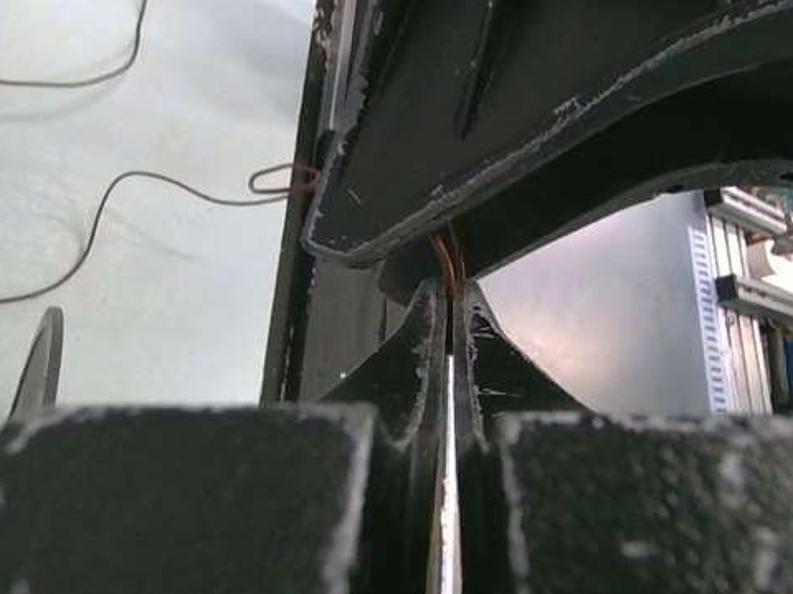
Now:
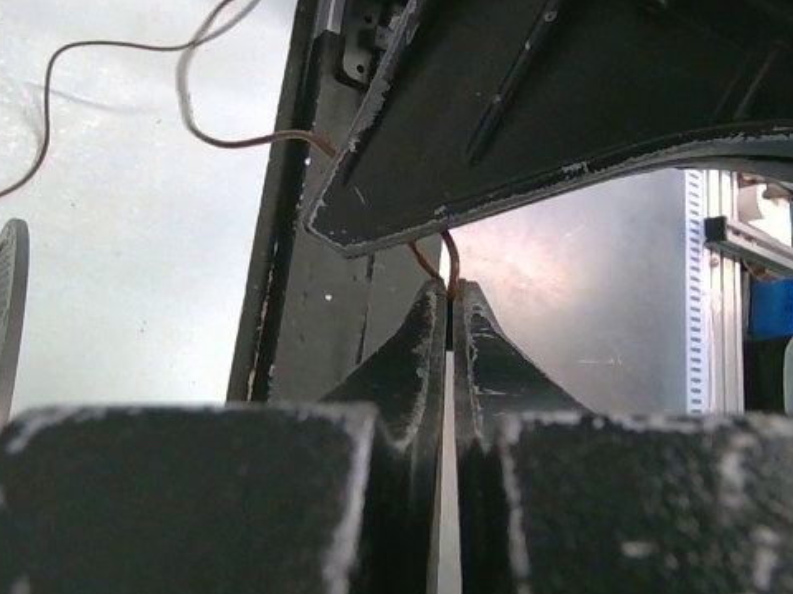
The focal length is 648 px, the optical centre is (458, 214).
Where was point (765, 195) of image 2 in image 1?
[775, 251]
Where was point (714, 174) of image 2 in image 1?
[719, 233]
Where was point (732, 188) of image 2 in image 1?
[740, 247]
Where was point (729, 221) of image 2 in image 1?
[739, 279]
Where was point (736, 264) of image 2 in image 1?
[753, 322]
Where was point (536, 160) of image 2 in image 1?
moved
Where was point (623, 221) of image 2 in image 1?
[631, 286]
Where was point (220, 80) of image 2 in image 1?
[234, 180]
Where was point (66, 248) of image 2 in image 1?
[97, 341]
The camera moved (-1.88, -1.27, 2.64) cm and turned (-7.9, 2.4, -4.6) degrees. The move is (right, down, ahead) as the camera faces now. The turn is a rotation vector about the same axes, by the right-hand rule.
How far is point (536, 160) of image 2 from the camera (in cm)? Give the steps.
Same point in image 1: it moved, so can't triangulate
Estimated depth ≈ 12.3 cm
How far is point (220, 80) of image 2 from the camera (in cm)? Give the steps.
Same point in image 1: (234, 180)
Lens distortion: small
With the camera's turn undone = (234, 180) rotated by (7.9, -2.4, 4.6) degrees = (206, 68)
Parallax in x = 206 − 220 = -14 px
Pixels from centre = 206 − 458 = -252 px
Depth = (focal length × move right − pixels from centre × move ahead) ÷ parallax = (648 × (-1.88) − (-252) × 2.64) ÷ (-14) = (-1218.24 − (-665.28)) ÷ (-14) = -552.96 ÷ (-14) = 39.5 cm
